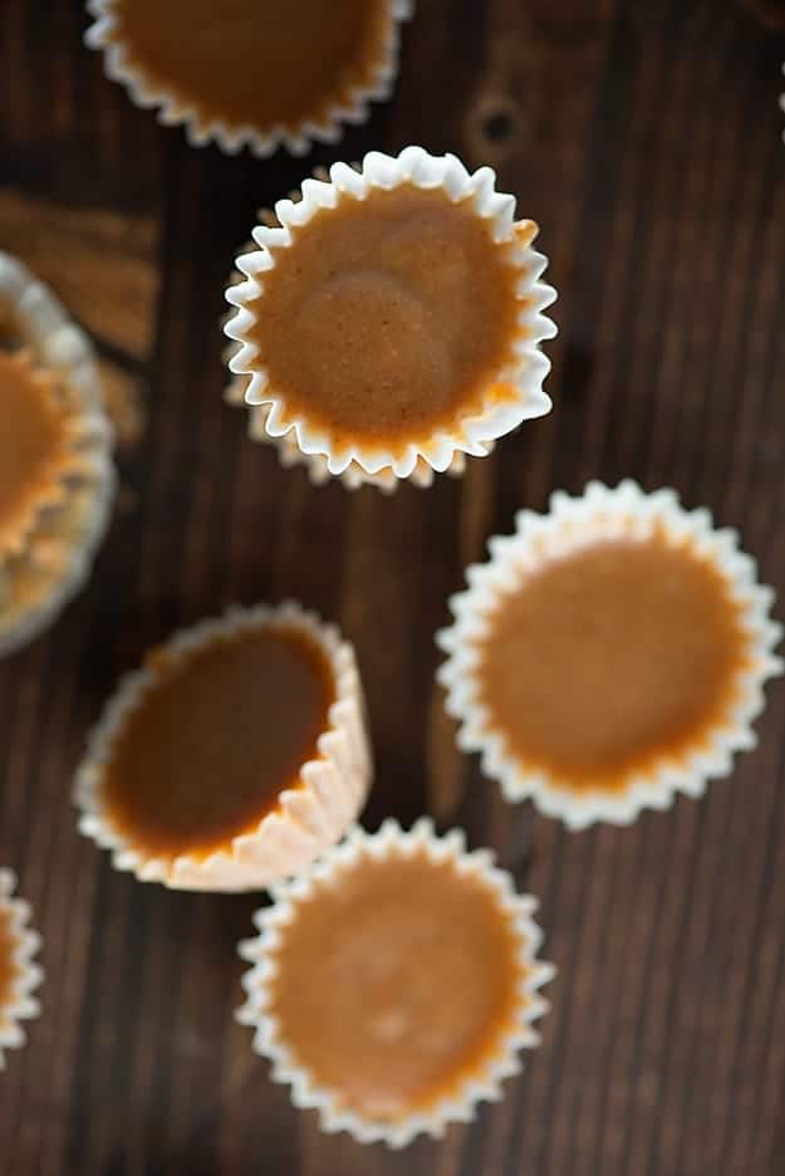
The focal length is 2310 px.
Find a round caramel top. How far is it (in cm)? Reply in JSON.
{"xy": [387, 318], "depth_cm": 27.9}
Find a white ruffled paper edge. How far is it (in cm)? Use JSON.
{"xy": [572, 538], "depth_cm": 34.6}
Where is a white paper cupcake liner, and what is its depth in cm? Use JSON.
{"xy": [528, 313], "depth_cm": 28.1}
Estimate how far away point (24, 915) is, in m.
0.358
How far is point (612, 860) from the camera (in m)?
0.358
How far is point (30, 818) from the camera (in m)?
0.358
